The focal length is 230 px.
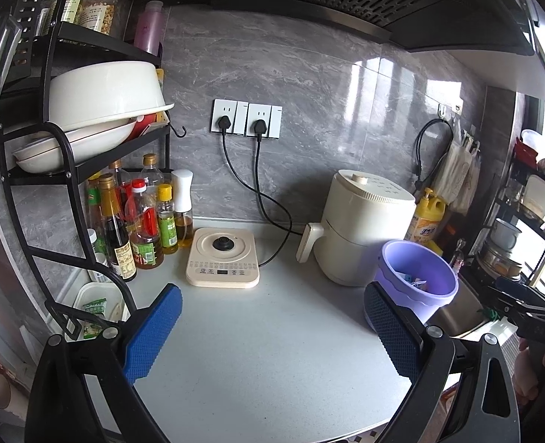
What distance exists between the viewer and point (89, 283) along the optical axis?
1.256 ft

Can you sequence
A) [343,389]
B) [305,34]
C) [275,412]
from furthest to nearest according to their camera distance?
[305,34] > [343,389] > [275,412]

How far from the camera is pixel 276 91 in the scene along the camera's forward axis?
0.514 meters

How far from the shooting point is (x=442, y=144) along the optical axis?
2.076 feet

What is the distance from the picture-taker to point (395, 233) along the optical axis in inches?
19.01

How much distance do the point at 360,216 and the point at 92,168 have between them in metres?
0.477

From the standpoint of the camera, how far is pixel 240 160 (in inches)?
23.32

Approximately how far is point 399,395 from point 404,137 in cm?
70.2

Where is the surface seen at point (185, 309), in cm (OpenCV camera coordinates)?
(-17.8, 18.1, 42.3)

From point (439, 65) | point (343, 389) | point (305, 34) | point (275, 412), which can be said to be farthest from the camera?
point (439, 65)

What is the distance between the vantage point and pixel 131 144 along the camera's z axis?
0.298 metres

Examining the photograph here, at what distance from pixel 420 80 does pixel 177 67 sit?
0.716 meters

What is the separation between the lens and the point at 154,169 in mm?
505

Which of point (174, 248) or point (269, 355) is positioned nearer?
point (269, 355)

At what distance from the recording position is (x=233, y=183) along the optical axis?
62.1 cm

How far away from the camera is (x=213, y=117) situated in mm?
518

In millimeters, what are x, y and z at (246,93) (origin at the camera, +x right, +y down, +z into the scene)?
(-66, -319, 506)

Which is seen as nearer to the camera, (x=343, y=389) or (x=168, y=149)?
(x=343, y=389)

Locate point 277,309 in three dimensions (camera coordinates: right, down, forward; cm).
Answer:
(1.1, 18.8, 46.9)

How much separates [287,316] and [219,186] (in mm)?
384

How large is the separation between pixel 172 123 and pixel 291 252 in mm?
486

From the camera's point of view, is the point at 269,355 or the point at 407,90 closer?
the point at 269,355

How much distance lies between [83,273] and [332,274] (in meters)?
0.600
